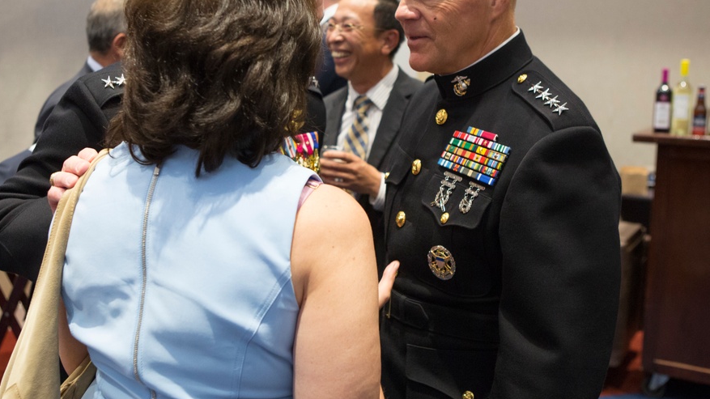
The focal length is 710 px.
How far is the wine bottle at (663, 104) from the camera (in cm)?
356.0
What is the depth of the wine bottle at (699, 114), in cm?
366.4
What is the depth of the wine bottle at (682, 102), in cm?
362.1
